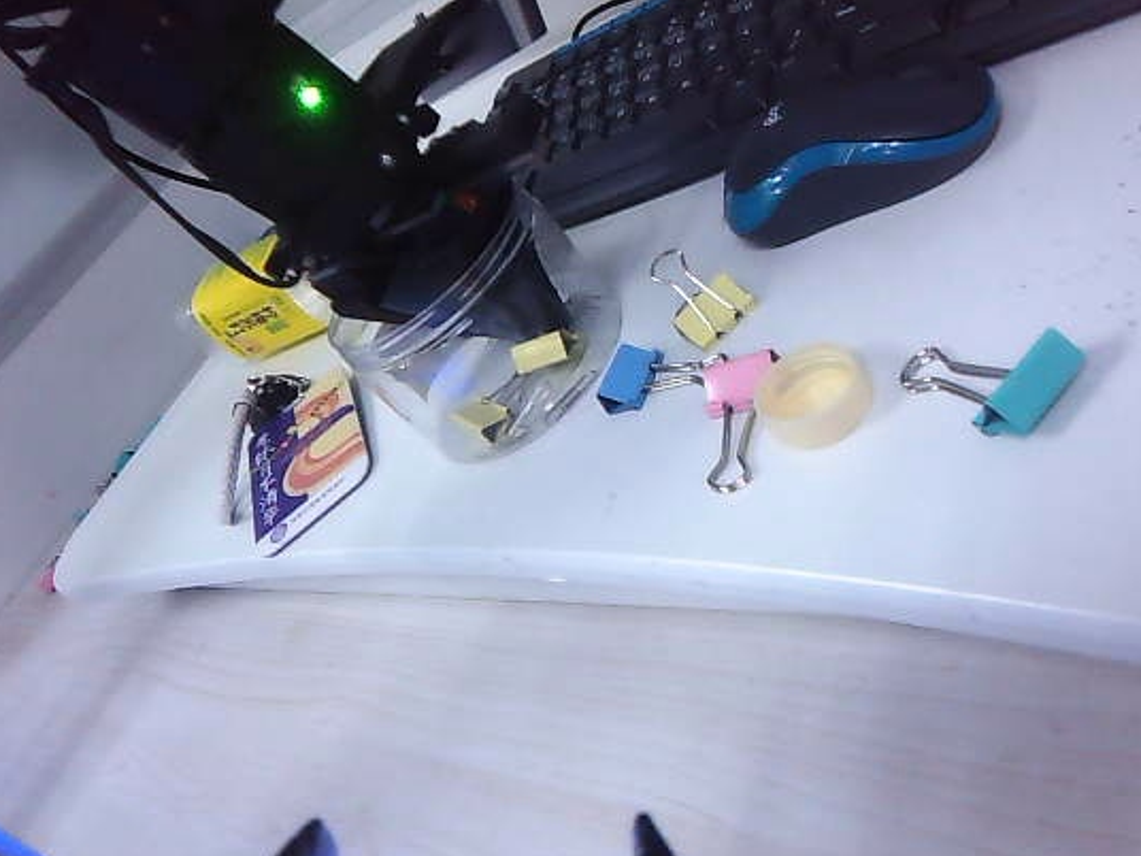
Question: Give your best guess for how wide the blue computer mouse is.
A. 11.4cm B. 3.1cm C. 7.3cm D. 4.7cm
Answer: D

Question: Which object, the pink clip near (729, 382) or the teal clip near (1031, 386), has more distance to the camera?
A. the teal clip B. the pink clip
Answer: B

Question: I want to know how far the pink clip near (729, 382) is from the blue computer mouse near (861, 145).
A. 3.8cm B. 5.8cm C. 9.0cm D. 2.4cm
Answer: C

